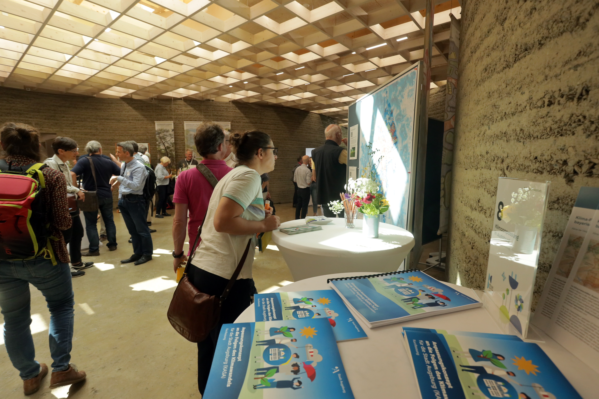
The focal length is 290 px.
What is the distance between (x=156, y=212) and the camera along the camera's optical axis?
7699 mm

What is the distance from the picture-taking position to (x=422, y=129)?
7.61 ft

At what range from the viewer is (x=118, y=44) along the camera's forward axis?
16.3ft

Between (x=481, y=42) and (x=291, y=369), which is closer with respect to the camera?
(x=291, y=369)

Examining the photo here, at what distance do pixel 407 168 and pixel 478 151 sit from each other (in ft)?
3.77

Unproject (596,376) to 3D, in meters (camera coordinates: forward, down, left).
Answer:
(0.52, 0.32, -0.53)

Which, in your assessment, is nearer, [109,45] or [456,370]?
[456,370]

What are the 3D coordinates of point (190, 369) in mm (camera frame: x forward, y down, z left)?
(2049, 1191, 762)

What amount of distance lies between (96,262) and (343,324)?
15.3ft

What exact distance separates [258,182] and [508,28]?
1121 mm

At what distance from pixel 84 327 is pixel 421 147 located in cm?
325

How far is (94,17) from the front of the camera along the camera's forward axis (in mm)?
4203

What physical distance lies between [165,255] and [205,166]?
10.2 ft

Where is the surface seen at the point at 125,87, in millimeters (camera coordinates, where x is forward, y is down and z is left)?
(7746, -2959, 4601)

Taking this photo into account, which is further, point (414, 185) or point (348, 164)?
point (348, 164)

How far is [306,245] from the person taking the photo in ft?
5.28

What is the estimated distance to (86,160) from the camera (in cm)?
416

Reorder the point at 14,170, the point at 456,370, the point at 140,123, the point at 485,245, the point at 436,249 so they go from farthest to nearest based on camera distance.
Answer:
1. the point at 140,123
2. the point at 436,249
3. the point at 14,170
4. the point at 485,245
5. the point at 456,370

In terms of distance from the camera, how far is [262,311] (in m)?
0.76

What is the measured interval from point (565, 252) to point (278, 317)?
0.65m

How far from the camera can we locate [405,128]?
7.93ft

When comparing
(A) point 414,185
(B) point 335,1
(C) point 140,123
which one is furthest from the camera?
(C) point 140,123

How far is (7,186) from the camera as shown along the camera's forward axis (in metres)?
1.47
